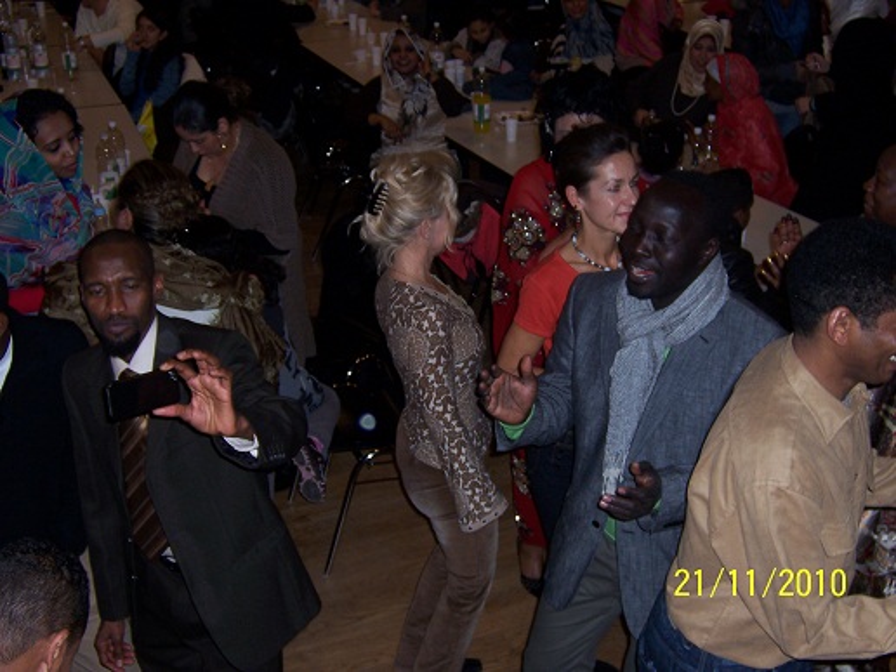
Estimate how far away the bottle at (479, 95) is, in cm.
636.7
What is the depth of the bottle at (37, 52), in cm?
780.7
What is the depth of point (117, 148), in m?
5.521
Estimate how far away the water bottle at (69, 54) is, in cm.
741.6
